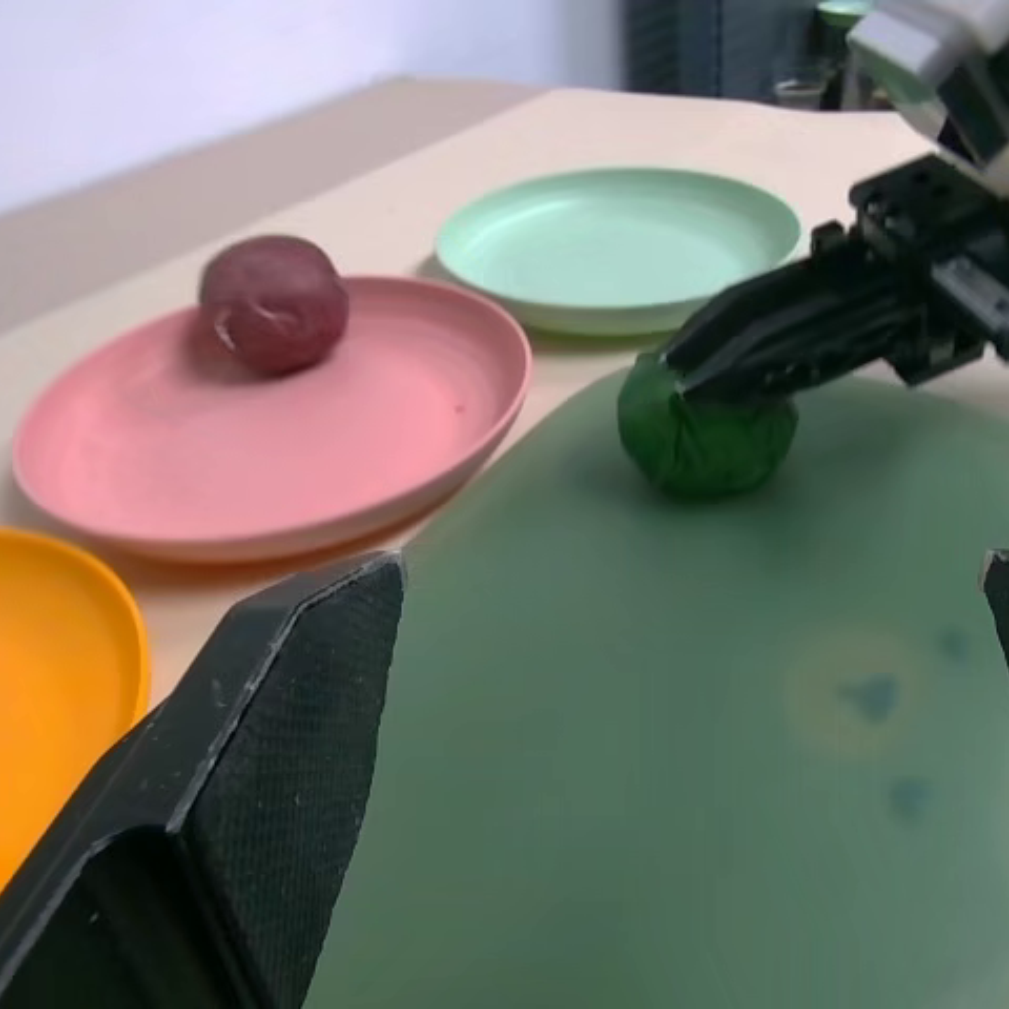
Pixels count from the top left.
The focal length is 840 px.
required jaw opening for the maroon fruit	5.9 centimeters
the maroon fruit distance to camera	34.7 centimeters
